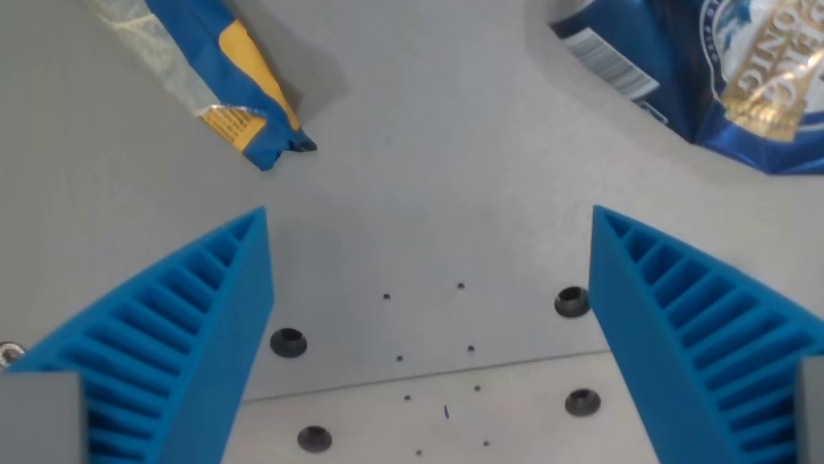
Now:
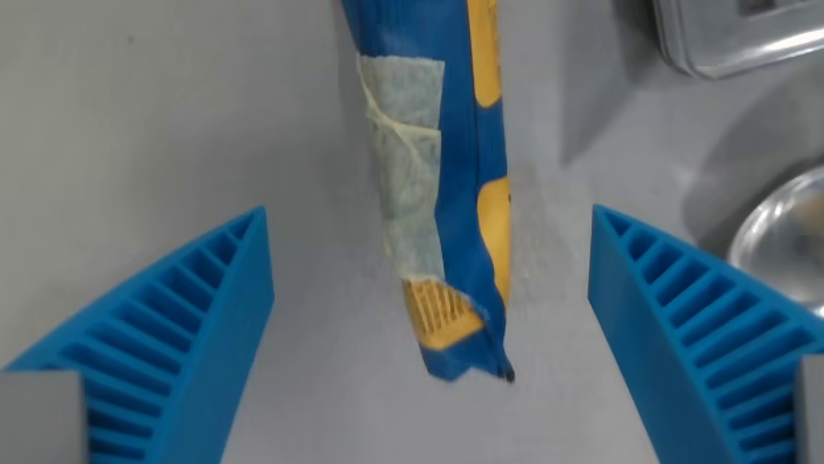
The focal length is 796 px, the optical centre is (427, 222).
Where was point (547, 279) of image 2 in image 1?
[447, 53]
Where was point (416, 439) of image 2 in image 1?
[415, 209]
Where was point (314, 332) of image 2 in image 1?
[311, 157]
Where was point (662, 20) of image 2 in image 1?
out of view
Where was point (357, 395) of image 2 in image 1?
[360, 192]
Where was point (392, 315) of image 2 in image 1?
[356, 123]
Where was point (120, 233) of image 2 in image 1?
[159, 136]
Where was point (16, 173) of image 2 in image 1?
[80, 121]
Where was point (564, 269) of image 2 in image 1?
[455, 40]
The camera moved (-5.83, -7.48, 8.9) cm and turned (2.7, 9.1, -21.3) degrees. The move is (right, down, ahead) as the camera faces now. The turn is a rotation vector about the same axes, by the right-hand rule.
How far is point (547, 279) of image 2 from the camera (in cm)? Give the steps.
Same point in image 1: (447, 53)
Lens distortion: small
With the camera's turn undone = (447, 53) rotated by (-2.7, -9.1, 21.3) degrees = (376, 86)
Parallax in y = 86 - 279 = -193 px
Pixels from centre = 86 - 222 = -136 px
Depth = (focal length · move down - pixels from centre · move ahead) / parallax = (796 · (-7.48) - (-136) · 8.9) / (-193) = (-5954.08 - (-1210.4)) / (-193) = -4743.68 / (-193) = 24.6 cm
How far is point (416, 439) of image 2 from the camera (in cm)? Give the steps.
Same point in image 1: (415, 209)
Lens distortion: small
With the camera's turn undone = (415, 209) rotated by (-2.7, -9.1, 21.3) degrees = (289, 219)
Parallax in y = 219 - 439 = -220 px
Pixels from centre = 219 - 222 = -3 px
Depth = (focal length · move down - pixels from centre · move ahead) / parallax = (796 · (-7.48) - (-3) · 8.9) / (-220) = (-5954.08 - (-26.7)) / (-220) = -5927.38 / (-220) = 26.9 cm
